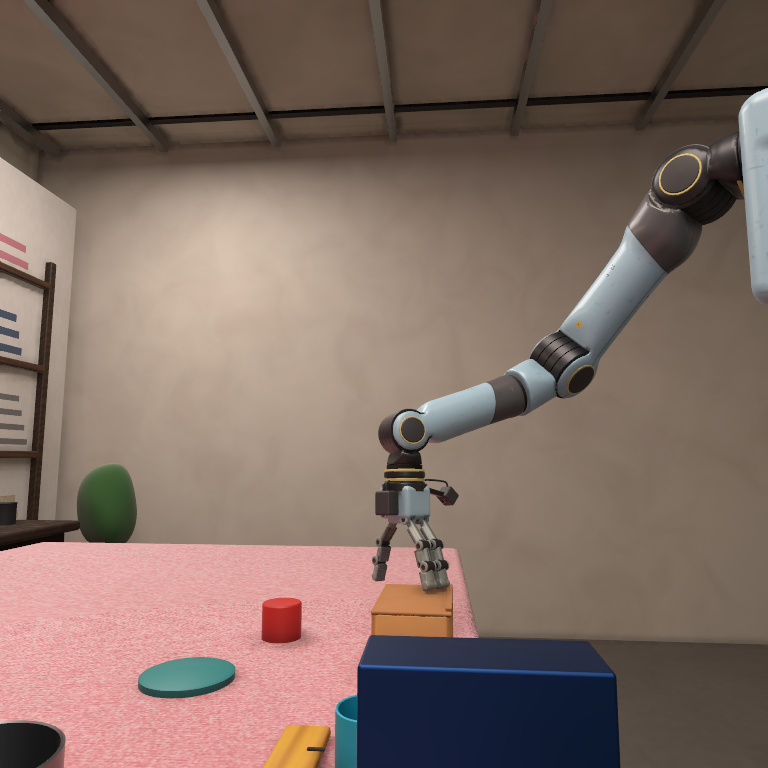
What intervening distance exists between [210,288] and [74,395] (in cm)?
112.4

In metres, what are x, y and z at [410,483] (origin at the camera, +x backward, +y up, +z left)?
(-0.879, -0.149, -0.040)

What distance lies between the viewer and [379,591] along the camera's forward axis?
1.21 m

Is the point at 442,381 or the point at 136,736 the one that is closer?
the point at 136,736

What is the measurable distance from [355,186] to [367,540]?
224.9 centimetres

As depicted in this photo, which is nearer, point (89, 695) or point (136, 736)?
point (136, 736)

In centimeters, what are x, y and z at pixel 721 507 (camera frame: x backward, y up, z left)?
(-339.0, -71.2, -194.5)

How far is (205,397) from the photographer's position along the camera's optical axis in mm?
3745

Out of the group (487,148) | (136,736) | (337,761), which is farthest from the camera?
(487,148)

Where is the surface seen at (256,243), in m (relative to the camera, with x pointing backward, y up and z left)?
(-3.843, 0.918, 0.833)

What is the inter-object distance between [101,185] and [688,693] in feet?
14.66

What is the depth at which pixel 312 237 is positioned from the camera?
12.512 ft

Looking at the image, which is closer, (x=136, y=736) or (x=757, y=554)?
(x=136, y=736)

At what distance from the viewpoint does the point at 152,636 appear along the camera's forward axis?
2.955 feet

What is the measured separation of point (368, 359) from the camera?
12.078ft

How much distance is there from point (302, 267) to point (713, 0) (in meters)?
2.50

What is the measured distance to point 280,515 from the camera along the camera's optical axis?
3.61 meters

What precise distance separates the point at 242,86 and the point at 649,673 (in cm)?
368.2

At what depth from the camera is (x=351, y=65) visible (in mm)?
3174

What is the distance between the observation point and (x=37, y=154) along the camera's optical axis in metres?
4.05

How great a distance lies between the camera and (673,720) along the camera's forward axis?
2331 mm

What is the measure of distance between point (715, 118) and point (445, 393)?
2404mm

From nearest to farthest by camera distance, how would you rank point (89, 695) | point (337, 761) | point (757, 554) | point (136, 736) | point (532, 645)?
point (532, 645), point (337, 761), point (136, 736), point (89, 695), point (757, 554)
